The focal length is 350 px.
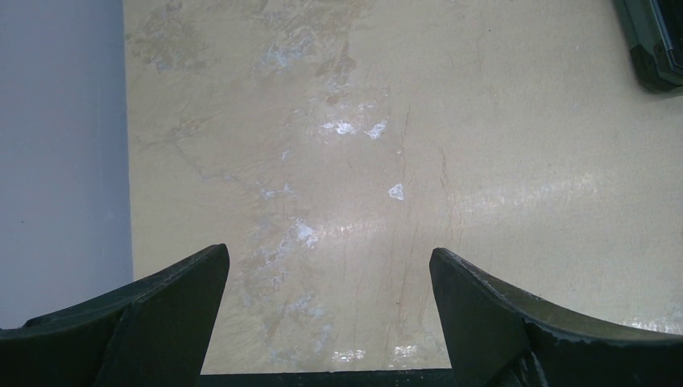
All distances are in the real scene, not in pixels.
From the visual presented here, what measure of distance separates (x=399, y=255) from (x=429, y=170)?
9.3 centimetres

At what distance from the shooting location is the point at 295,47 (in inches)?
16.09

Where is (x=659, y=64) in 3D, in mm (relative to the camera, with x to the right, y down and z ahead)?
(261, -108, 287)

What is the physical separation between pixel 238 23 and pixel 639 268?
0.502 metres

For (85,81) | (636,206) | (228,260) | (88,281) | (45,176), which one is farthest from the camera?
(85,81)

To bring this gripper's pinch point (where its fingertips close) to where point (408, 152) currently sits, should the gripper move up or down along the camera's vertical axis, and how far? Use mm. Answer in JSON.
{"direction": "up", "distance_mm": 69}

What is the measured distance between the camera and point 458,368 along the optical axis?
0.365ft

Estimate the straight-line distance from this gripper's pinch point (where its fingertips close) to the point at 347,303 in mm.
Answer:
239

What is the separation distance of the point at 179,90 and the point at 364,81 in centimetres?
24.0

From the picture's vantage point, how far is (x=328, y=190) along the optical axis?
0.384 meters

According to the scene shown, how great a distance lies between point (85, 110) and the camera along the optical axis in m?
0.428

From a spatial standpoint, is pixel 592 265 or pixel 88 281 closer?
pixel 592 265

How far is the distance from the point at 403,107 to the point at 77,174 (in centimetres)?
38.7

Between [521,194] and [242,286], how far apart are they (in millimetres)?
315

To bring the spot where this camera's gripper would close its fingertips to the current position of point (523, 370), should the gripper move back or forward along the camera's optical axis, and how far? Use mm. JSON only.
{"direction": "back", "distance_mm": 77}

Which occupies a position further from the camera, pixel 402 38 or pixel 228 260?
pixel 402 38

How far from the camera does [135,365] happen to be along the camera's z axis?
0.083m

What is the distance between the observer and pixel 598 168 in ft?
1.068

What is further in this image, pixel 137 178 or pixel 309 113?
pixel 137 178

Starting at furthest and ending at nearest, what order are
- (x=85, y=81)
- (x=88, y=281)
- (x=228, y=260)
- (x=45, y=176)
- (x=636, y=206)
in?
(x=85, y=81) → (x=88, y=281) → (x=45, y=176) → (x=636, y=206) → (x=228, y=260)

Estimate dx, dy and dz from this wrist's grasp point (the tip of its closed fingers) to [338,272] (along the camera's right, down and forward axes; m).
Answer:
(0.000, 0.059, 0.225)

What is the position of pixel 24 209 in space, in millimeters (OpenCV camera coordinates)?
(-326, 14, 349)

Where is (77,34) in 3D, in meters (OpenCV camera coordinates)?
(-0.336, -0.201, 0.431)

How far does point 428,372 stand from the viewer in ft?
1.130

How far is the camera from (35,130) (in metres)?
0.369

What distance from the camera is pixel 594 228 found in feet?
1.057

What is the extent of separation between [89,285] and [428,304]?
0.387 meters
